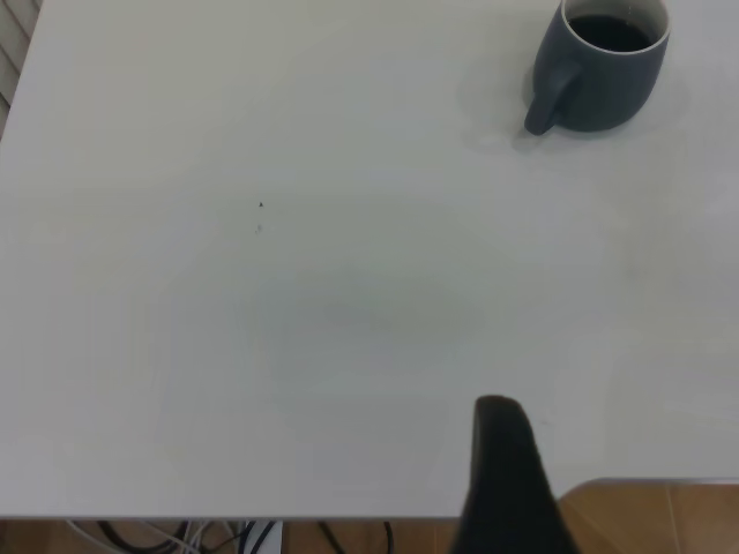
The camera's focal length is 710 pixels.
how far apart pixel [342, 242] and the cup seen at [601, 65]
Use centimeters.
Roughly 22.5 cm
how far apart pixel [412, 87] and pixel [669, 47]
Use centimeters.
Roughly 22.2 cm
how far apart pixel [524, 130] and pixel [27, 376]
Use centimeters.
Roughly 41.9 cm
how far apart pixel [618, 474] and pixel [417, 466]
Use centimeters.
Roughly 12.8 cm
how much further is pixel [412, 87] than pixel [417, 466] from the cam
Use centimeters.
Roughly 13.9 cm
Does pixel [669, 47] or the cup seen at [601, 65] sit farther from the camera?
Pixel [669, 47]
Please compare pixel [618, 474] and pixel [342, 242] and say which is nearer to the camera.
Pixel [618, 474]
